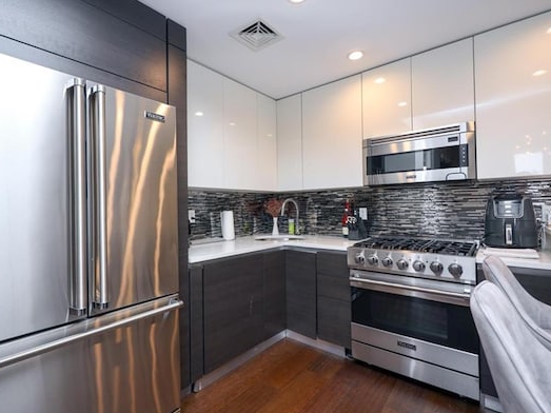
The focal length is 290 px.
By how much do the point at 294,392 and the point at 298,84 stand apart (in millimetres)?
2502

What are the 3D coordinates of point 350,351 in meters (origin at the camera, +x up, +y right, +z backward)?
(-1.12, 0.57, -2.27)

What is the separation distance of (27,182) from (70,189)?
14 centimetres

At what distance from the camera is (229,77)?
2494mm

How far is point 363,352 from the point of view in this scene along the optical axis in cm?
216

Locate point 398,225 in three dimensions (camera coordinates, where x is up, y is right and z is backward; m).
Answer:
(-0.17, 1.09, -2.67)

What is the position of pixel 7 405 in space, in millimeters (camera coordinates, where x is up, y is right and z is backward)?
(-711, -958, -960)

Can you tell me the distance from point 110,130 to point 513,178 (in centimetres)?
254

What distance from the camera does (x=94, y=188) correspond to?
3.91 feet

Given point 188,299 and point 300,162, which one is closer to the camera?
point 188,299

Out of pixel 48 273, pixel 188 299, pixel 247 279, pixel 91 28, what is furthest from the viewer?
pixel 247 279

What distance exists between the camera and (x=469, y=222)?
236 centimetres

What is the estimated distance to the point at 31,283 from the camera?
40.5 inches

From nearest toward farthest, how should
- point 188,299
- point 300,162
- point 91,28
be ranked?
point 91,28, point 188,299, point 300,162

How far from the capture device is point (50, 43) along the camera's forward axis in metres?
1.16

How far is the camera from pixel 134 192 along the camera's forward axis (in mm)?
1349

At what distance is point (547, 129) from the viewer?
1853 millimetres

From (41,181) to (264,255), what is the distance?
5.18 ft

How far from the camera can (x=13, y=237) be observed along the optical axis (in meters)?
0.99

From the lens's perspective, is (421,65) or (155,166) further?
(421,65)

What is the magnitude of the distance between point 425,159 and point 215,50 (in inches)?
68.3

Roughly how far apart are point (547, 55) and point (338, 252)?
1742mm
